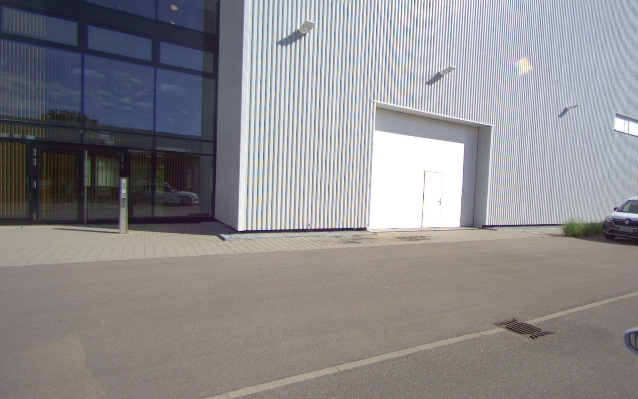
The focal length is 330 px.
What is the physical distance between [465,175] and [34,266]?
48.7ft

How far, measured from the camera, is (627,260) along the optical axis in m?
8.63

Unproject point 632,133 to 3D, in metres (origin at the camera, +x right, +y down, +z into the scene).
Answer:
(20.19, -4.29, 21.26)

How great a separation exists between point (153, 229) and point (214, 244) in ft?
10.2

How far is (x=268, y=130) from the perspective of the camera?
9.61 meters

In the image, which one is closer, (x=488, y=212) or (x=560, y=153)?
(x=488, y=212)

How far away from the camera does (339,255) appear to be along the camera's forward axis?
24.4ft

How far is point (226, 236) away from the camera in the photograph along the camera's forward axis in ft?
28.8

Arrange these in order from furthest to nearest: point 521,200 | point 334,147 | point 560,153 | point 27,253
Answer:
point 560,153 → point 521,200 → point 334,147 → point 27,253

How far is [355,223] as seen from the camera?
11.3 metres

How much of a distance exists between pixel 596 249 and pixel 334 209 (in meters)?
8.21

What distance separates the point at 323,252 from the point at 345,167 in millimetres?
4124

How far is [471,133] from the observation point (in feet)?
48.7

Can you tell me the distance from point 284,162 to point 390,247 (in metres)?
3.96

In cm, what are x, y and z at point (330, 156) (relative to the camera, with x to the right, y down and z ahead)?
(28, -143, 1067)

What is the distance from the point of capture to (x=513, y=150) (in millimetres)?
15382

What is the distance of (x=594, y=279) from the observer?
6.59m

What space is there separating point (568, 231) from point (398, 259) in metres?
10.3

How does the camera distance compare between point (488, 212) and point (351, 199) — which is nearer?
point (351, 199)

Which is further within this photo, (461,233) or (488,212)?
(488,212)

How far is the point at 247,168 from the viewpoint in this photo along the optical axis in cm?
939

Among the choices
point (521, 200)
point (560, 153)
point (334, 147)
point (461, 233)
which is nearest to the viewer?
point (334, 147)

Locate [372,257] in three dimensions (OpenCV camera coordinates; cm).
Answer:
(115, 122, 739)
